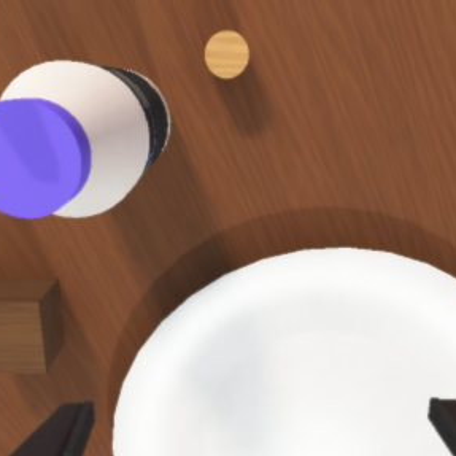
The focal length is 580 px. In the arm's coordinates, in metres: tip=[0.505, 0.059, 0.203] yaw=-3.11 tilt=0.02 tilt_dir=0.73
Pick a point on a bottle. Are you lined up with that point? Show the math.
Bottle: pixel (53, 148)
Going straight down, the gripper lands at: (236, 215)
Offset right in the picture: about -0.051 m
Offset up in the picture: about 0.052 m
Picture right, in the arm's axes = (cos(yaw), sin(yaw)) = (cos(-3.11), sin(-3.11)) = (-1.000, -0.032)
Picture up, in the arm's axes = (-sin(yaw), cos(yaw)) = (0.032, -1.000)
Move = offset right * picture right + offset up * picture up = -0.051 * (-1.000, -0.032) + 0.052 * (0.032, -1.000) = (0.053, -0.050) m
Target = tip + move = (0.505, 0.059) + (0.053, -0.050) = (0.558, 0.009) m
Length of the move = sqrt(0.053^2 + (-0.050)^2) = 0.073 m
Lined up (within 0.02 m)? 0.073 >= 0.02, so no
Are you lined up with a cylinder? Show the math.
Cylinder: pixel (226, 54)
Going straight down, the gripper lands at: (236, 215)
Offset right in the picture: about -0.006 m
Offset up in the picture: about 0.078 m
Picture right, in the arm's axes = (cos(yaw), sin(yaw)) = (cos(-3.11), sin(-3.11)) = (-1.000, -0.032)
Picture up, in the arm's axes = (-sin(yaw), cos(yaw)) = (0.032, -1.000)
Move = offset right * picture right + offset up * picture up = -0.006 * (-1.000, -0.032) + 0.078 * (0.032, -1.000) = (0.008, -0.078) m
Target = tip + move = (0.505, 0.059) + (0.008, -0.078) = (0.513, -0.019) m
Length of the move = sqrt(0.008^2 + (-0.078)^2) = 0.078 m
Lined up (within 0.02 m)? 0.078 >= 0.02, so no
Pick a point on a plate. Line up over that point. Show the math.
Plate: pixel (318, 428)
Going straight down, the gripper lands at: (236, 215)
Offset right in the picture: about 0.050 m
Offset up in the picture: about -0.132 m
Picture right, in the arm's axes = (cos(yaw), sin(yaw)) = (cos(-3.11), sin(-3.11)) = (-1.000, -0.032)
Picture up, in the arm's axes = (-sin(yaw), cos(yaw)) = (0.032, -1.000)
Move = offset right * picture right + offset up * picture up = 0.050 * (-1.000, -0.032) + (-0.132) * (0.032, -1.000) = (-0.054, 0.130) m
Target = tip + move = (0.505, 0.059) + (-0.054, 0.130) = (0.451, 0.189) m
Length of the move = sqrt((-0.054)^2 + 0.130^2) = 0.141 m
Lined up before moving (within 0.02 m)? 0.141 >= 0.02, so no
